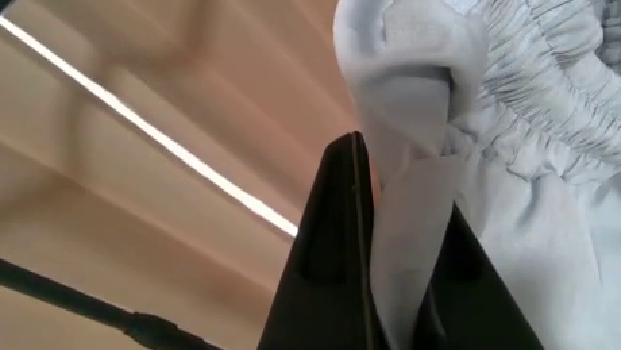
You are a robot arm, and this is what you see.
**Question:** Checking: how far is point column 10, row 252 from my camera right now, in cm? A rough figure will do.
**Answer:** 53 centimeters.

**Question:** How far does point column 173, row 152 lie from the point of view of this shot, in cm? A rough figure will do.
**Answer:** 61 centimeters.

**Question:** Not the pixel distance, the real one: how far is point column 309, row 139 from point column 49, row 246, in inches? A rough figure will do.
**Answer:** 16 inches.

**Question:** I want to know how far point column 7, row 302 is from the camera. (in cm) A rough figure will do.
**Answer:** 60 centimeters.

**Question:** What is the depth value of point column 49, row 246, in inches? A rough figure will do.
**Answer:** 22 inches.

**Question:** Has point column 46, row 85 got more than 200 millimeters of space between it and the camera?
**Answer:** Yes.

